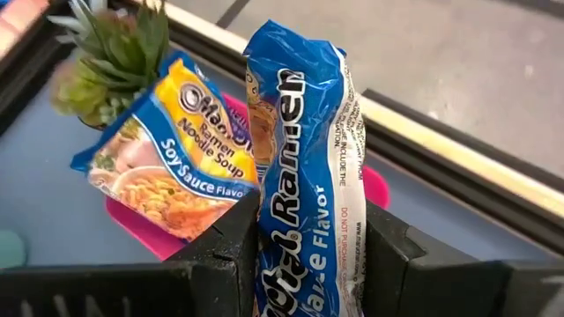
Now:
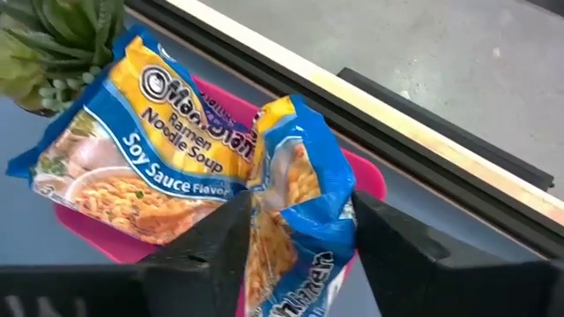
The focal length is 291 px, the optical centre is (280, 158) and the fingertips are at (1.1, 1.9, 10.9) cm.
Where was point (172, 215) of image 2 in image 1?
[196, 212]
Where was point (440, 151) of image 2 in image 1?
[452, 157]
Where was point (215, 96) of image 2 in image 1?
[240, 110]
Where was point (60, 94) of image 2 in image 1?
[115, 111]
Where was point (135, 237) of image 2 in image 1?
[164, 229]
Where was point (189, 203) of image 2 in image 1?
[212, 203]
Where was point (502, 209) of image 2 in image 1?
[517, 210]
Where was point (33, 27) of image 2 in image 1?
[99, 57]
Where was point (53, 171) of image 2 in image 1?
[105, 166]
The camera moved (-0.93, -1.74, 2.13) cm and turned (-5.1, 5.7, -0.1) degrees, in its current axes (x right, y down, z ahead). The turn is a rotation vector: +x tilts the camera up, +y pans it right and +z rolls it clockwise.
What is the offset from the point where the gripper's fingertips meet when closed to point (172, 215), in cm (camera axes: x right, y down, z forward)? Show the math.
In image 1: (196, 212)
Lens distortion: small
Without the rotation = (196, 212) rotated by (5.1, -5.7, 0.1) degrees = (165, 187)
Disparity in y = 187 - 215 = -28 px
Pixels from centre = 187 - 158 = 29 px
Depth = (focal length · move down - pixels from centre · move ahead) / disparity = (291 · (-1.74) - 29 · 2.13) / (-28) = (-506.34 - 61.77) / (-28) = -568.11 / (-28) = 20.3 cm
Right of the camera = (x - centre x) · depth / focal length = (172 - 280) · 20.3 / 291 = -7.5 cm
Down from the camera = (y - centre y) · depth / focal length = (215 - 158) · 20.3 / 291 = 4.0 cm
Offset = (right, down, depth) - fingertips = (-7.5, 4.0, 20.3) - (1.1, 1.9, 10.9) = (-8.6, 2.1, 9.4) cm
Would closing now pinch that exact spot? no
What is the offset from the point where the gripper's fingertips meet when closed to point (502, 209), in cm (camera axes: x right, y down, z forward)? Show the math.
In image 1: (517, 210)
Lens distortion: small
Without the rotation = (517, 210) rotated by (5.1, -5.7, 0.1) degrees = (470, 181)
Disparity in x = 470 - 502 = -32 px
Pixels from centre = 470 - 280 = 190 px
Depth = (focal length · move right - pixels from centre · move ahead) / disparity = (291 · (-0.93) - 190 · 2.13) / (-32) = (-270.63 - 404.7) / (-32) = -675.33 / (-32) = 21.1 cm
Right of the camera ≈ 16.4 cm
Down from the camera ≈ 3.7 cm
Offset = (right, down, depth) - fingertips = (16.4, 3.7, 21.1) - (1.1, 1.9, 10.9) = (15.3, 1.8, 10.2) cm
Would closing now pinch that exact spot? no
